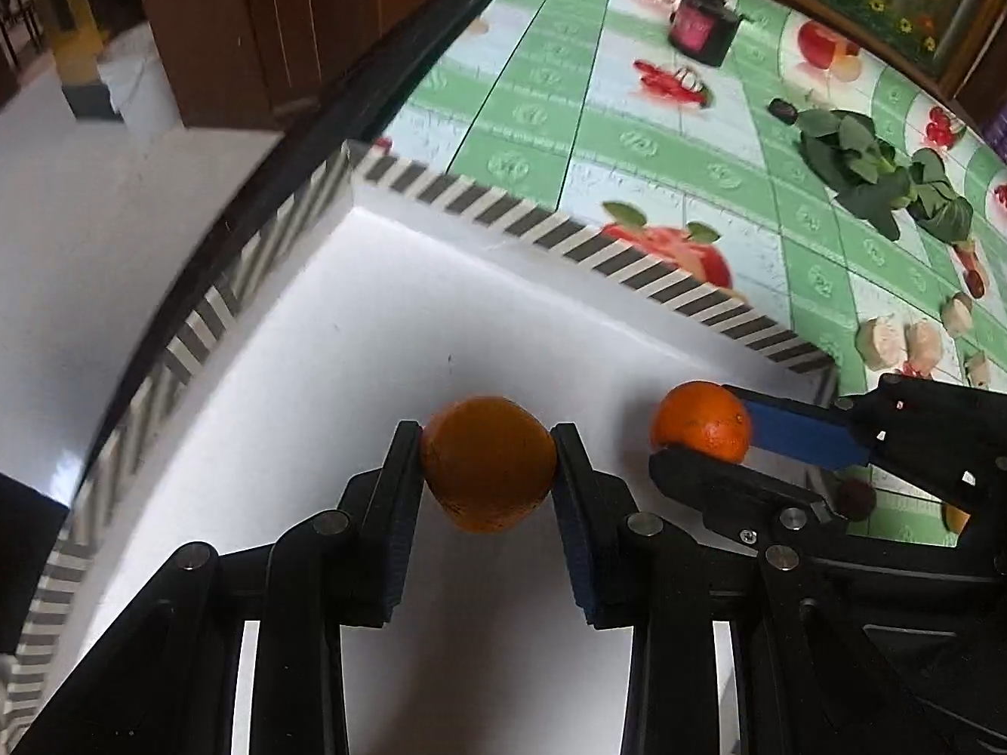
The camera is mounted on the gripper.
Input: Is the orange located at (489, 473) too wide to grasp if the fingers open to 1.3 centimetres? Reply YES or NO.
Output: YES.
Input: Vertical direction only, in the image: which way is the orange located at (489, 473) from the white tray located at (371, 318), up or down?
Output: Down.
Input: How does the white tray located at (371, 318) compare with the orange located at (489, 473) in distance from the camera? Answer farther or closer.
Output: Farther.
